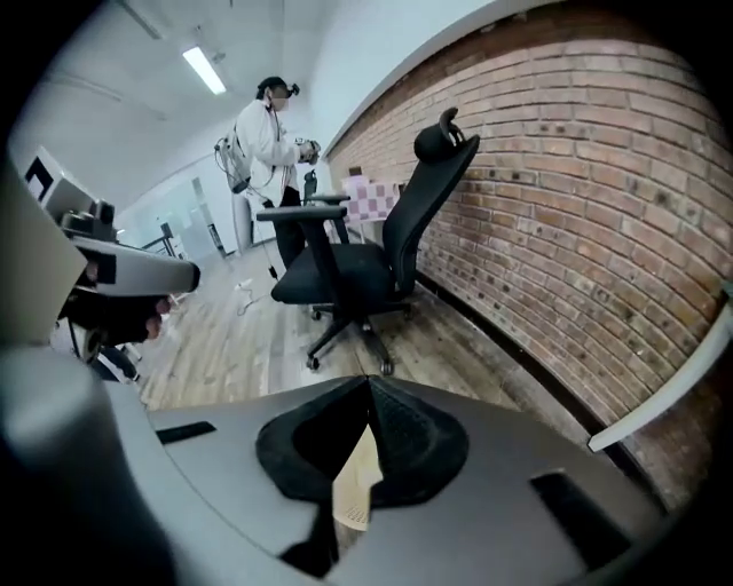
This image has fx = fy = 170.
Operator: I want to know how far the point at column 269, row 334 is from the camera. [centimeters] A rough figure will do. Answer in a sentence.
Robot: The depth of the point at column 269, row 334 is 107 cm.
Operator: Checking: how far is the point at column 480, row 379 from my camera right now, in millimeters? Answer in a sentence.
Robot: From the lens, the point at column 480, row 379 is about 648 mm away.
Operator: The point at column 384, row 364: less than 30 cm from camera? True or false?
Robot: False.
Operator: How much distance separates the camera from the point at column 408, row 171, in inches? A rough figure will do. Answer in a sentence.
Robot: Seen from the camera, the point at column 408, row 171 lies at a depth of 40 in.
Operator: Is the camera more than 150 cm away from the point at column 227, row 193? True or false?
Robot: True.
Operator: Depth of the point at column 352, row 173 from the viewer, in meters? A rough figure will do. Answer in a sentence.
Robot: The point at column 352, row 173 appears at a camera distance of 1.42 m.
